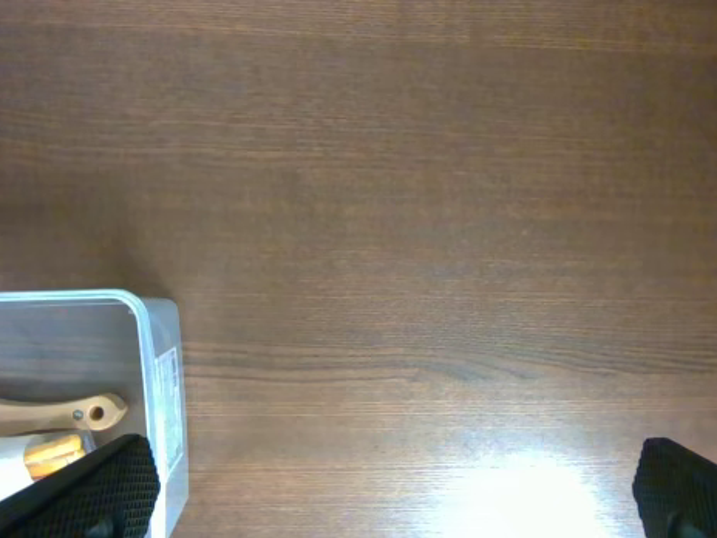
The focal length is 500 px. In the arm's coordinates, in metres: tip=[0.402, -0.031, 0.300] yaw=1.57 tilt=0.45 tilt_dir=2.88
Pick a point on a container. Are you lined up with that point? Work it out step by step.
Container: at (40, 347)
Going straight down, the gripper lands at: (345, 321)
Error right in the image ≈ -0.231 m
Error up in the image ≈ -0.020 m
Image right, in the arm's axes = (cos(yaw), sin(yaw)) = (cos(1.57), sin(1.57)) = (0.001, 1.000)
Image up, in the arm's axes = (-sin(yaw), cos(yaw)) = (-1.000, 0.001)
Move = error right · image right + error up · image up = -0.231 · (0.001, 1.000) + (-0.020) · (-1.000, 0.001) = (0.020, -0.231) m
New position = tip + move = (0.402, -0.031) + (0.020, -0.231) = (0.422, -0.262) m
Distance to move = √(0.020² + (-0.231)²) = 0.232 m
Lined up (within 0.02 m)? 0.232 ≥ 0.02, so no
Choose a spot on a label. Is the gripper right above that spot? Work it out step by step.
Label: at (170, 393)
Going straight down, the gripper lands at: (345, 321)
Error right in the image ≈ -0.120 m
Error up in the image ≈ -0.045 m
Image right, in the arm's axes = (cos(yaw), sin(yaw)) = (cos(1.57), sin(1.57)) = (0.001, 1.000)
Image up, in the arm's axes = (-sin(yaw), cos(yaw)) = (-1.000, 0.001)
Move = error right · image right + error up · image up = -0.120 · (0.001, 1.000) + (-0.045) · (-1.000, 0.001) = (0.045, -0.120) m
New position = tip + move = (0.402, -0.031) + (0.045, -0.120) = (0.447, -0.151) m
Distance to move = √(0.045² + (-0.120)²) = 0.128 m
Lined up (within 0.02 m)? 0.128 ≥ 0.02, so no
